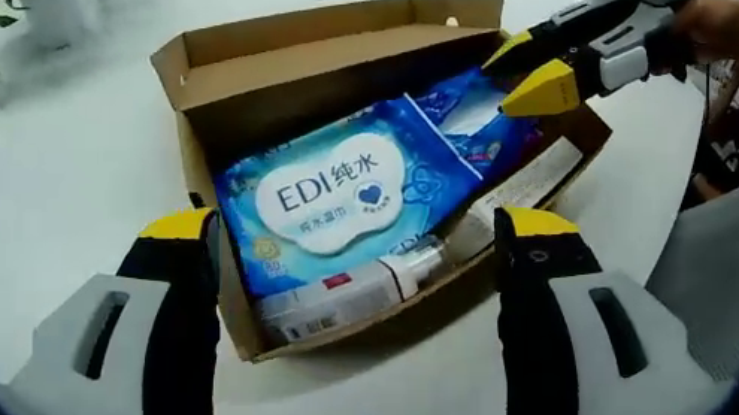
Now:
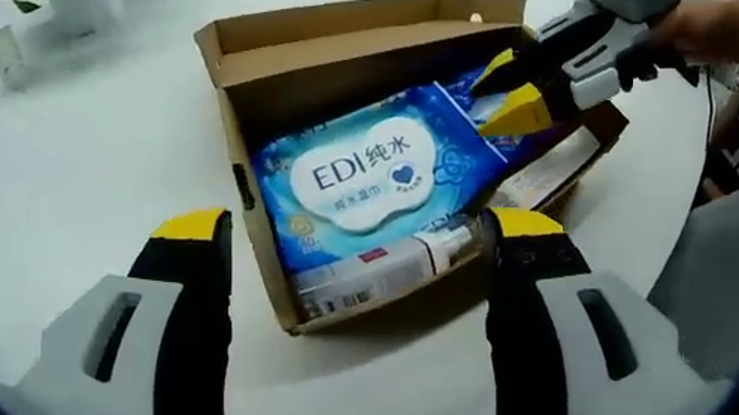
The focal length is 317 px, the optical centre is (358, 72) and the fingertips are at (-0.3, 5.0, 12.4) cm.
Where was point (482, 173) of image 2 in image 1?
[455, 192]
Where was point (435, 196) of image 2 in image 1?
[404, 216]
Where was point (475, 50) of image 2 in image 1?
[449, 58]
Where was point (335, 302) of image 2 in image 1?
[298, 329]
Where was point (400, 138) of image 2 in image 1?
[368, 155]
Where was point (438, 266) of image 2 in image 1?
[405, 291]
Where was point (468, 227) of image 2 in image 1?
[437, 249]
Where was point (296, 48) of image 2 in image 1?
[264, 60]
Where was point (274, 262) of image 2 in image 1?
[236, 289]
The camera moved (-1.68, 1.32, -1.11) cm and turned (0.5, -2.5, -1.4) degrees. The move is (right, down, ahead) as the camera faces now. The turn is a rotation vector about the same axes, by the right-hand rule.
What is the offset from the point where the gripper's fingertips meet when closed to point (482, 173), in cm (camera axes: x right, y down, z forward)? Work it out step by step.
In image 1: (455, 192)
Lens distortion: large, but it mostly cancels out here
Corrected for the turn = (455, 192) rotated by (-0.5, 2.5, 1.4) degrees = (468, 199)
Disparity in y = 199 - 173 = 26 px
Pixels from centre = 199 - 72 = 127 px
Depth = (focal length · move down - pixels from centre · move ahead) / disparity = (317 · 1.32 - 127 · (-1.11)) / 26 = (418.44 - (-140.97)) / 26 = 559.41 / 26 = 21.5 cm
Right of the camera ≈ 9.3 cm
Down from the camera ≈ 7.5 cm
Offset = (right, down, depth) - fingertips = (9.3, 7.5, 21.5) - (-0.3, 5.0, 12.4) = (9.6, 2.5, 9.1) cm
If I closed now, would that point be between the fingertips? no
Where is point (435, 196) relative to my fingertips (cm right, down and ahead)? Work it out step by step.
In image 1: (404, 216)
Lens distortion: too large to triangulate
Depth ≈ 20.8 cm
Right of the camera ≈ 5.4 cm
Down from the camera ≈ 8.8 cm
Offset = (right, down, depth) - fingertips = (5.4, 8.8, 20.8) - (-0.3, 5.0, 12.4) = (5.7, 3.8, 8.4) cm
If I closed now, would that point be between the fingertips? no
